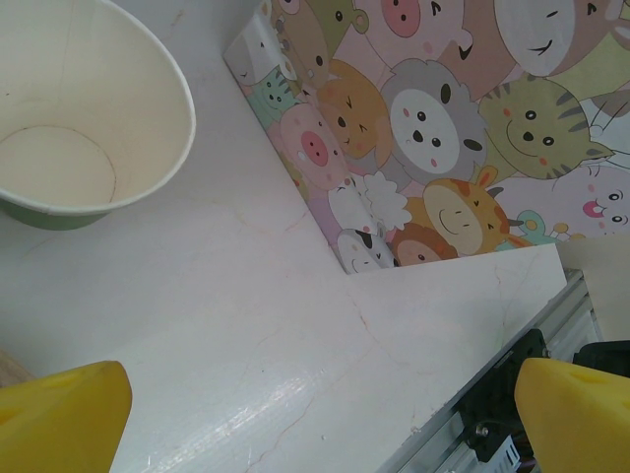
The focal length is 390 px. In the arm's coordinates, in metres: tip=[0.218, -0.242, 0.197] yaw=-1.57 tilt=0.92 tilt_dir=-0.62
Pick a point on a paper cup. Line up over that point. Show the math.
Paper cup: at (96, 110)
Where the gripper would land: (139, 355)
Error right in the image ≈ -0.045 m
Error up in the image ≈ 0.130 m
Image right, in the arm's axes = (cos(yaw), sin(yaw)) = (cos(-1.57), sin(-1.57)) = (0.001, -1.000)
Image up, in the arm's axes = (-sin(yaw), cos(yaw)) = (1.000, 0.001)
Move = error right × image right + error up × image up = -0.045 × (0.001, -1.000) + 0.130 × (1.000, 0.001) = (0.130, 0.045) m
New position = tip + move = (0.218, -0.242) + (0.130, 0.045) = (0.348, -0.197) m
Distance to move = √(0.130² + 0.045²) = 0.138 m
Already lined up (within 0.02 m)? 0.138 ≥ 0.02, so no
